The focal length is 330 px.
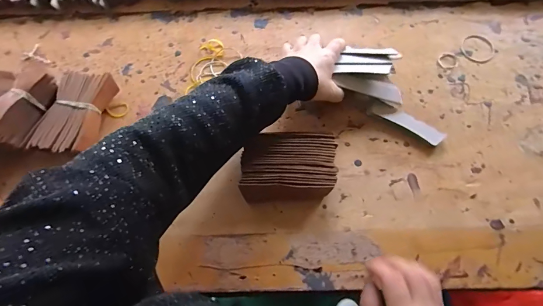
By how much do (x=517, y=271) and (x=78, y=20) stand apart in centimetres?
76.6

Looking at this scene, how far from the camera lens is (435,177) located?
451 millimetres

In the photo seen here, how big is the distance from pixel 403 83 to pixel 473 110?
10.8cm

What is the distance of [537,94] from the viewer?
498 mm

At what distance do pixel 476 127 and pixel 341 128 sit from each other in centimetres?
19.8

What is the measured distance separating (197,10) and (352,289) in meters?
0.51

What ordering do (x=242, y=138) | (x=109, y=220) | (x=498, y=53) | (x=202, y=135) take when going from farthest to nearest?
(x=498, y=53), (x=242, y=138), (x=202, y=135), (x=109, y=220)

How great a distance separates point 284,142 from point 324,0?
11.51 inches

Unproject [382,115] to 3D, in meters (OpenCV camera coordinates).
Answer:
(0.164, -0.056, 0.485)

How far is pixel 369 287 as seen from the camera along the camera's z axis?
350 millimetres

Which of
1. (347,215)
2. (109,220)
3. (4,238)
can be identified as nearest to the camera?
(4,238)

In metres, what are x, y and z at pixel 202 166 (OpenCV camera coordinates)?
(-0.073, 0.014, 0.345)

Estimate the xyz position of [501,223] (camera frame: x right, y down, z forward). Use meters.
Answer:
(0.299, 0.092, 0.426)

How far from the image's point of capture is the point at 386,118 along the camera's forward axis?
484mm

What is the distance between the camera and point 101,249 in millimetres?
236

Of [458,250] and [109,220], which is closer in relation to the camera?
[109,220]

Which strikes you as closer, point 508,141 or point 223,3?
point 508,141

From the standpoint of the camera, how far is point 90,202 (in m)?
0.24

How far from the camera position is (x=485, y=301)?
90.7 centimetres

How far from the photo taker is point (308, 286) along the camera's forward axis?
40.0 centimetres

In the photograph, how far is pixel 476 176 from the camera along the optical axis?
45.3cm

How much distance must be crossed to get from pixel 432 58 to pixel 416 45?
0.04 m
